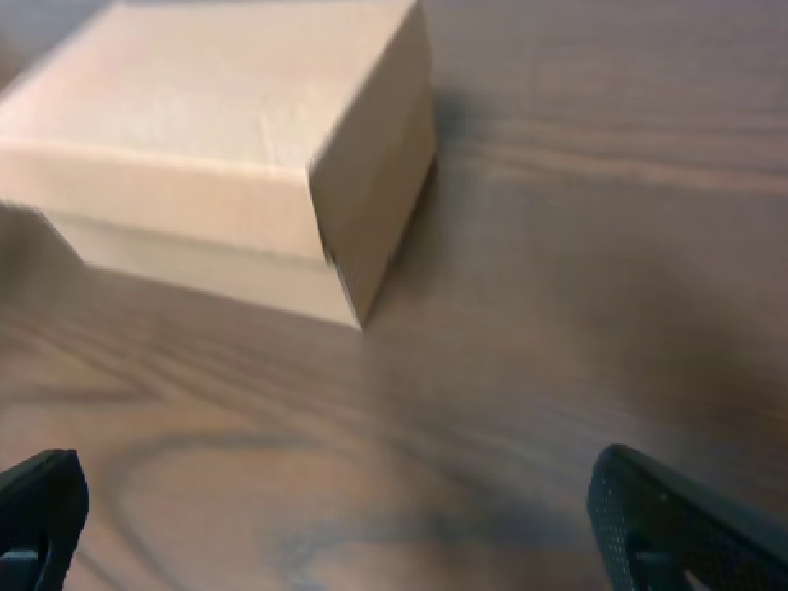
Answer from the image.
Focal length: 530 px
> In the wrist camera, up or down from the end effector centerline, how far is the box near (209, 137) in inches?
Up: 1.6 inches.
> The box, left of the hand or right of it?
Left.
> How deep is the box relative to the fingertips, in the gripper's pointing direction in inches?
Around 5.6 inches.
